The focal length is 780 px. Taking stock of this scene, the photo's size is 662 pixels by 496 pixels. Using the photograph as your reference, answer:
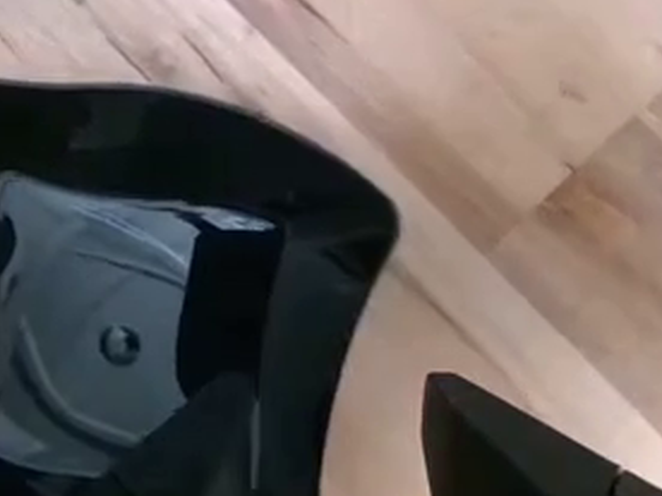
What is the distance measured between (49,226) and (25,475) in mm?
44

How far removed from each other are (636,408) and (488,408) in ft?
0.128

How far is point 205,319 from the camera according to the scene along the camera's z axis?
0.405 feet

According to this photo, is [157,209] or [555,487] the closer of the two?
[555,487]

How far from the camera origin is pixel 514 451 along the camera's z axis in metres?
0.079

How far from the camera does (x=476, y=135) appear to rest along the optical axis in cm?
11.8

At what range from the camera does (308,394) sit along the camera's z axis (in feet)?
0.409

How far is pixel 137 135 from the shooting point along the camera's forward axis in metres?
0.122

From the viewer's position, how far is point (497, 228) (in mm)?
119

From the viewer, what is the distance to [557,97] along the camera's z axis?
0.116 metres

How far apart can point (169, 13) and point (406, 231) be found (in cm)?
5.1

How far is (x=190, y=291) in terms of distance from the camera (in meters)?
0.123

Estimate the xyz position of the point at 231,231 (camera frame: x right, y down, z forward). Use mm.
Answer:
(-16, -3, 121)

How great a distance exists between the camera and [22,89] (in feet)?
0.408

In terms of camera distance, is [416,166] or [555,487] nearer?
[555,487]

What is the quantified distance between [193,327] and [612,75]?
0.240ft

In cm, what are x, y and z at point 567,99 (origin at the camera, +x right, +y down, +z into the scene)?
(3.4, -2.1, 11.6)

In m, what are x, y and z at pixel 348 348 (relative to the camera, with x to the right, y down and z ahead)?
(0.003, 0.016, 0.126)
